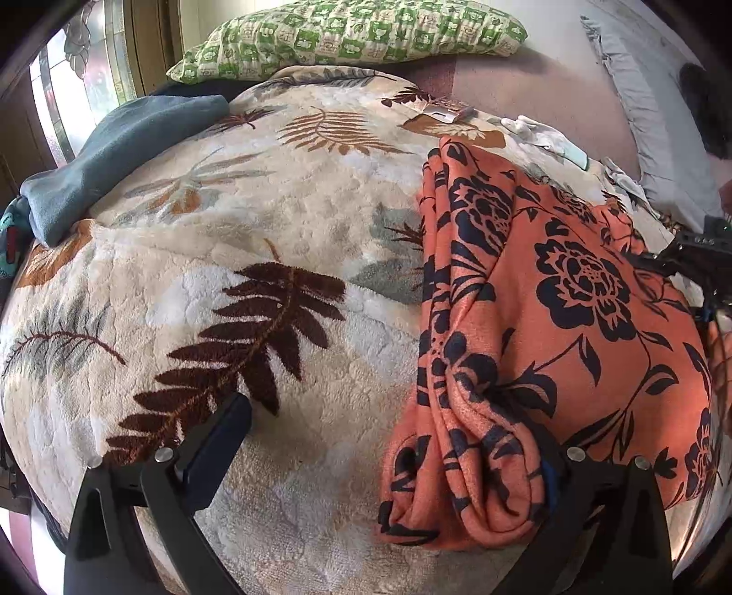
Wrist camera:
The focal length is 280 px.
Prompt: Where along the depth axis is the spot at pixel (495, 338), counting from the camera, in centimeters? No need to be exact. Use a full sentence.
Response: The distance between the lens and the spot at pixel (495, 338) is 10 centimeters.

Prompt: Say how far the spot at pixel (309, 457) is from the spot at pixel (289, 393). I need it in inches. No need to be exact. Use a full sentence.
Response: The vector from the spot at pixel (309, 457) to the spot at pixel (289, 393) has a length of 1 inch.

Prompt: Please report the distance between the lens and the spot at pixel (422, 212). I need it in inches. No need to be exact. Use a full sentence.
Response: The spot at pixel (422, 212) sits 8 inches from the camera.

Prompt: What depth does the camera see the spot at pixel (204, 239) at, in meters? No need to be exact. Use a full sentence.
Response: In camera coordinates, the spot at pixel (204, 239) has a depth of 0.15 meters.

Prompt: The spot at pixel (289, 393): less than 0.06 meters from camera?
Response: no

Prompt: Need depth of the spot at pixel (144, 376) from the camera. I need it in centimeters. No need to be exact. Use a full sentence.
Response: Seen from the camera, the spot at pixel (144, 376) lies at a depth of 11 centimeters.

